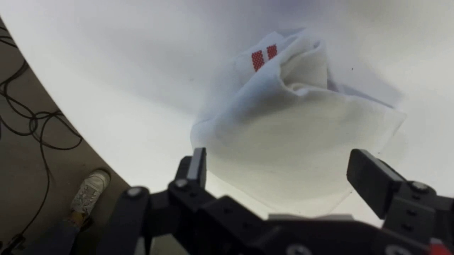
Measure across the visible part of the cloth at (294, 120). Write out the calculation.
True size ≈ 13.7 cm
Opposite edges: (242, 190), (329, 75)
Size in pixels = √((329 − 242)² + (190 − 75)²) = 144 px
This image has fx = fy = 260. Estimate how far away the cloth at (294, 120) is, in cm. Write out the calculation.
Depth = focal length × true size / size in pixels = 260 × 13.7 / 144 = 24.7 cm
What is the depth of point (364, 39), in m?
0.21
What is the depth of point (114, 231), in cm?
8.6
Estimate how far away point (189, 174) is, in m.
0.13
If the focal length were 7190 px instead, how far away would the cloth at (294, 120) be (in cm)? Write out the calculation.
Depth = focal length × true size / size in pixels = 7190 × 13.7 / 144 = 684.0 cm
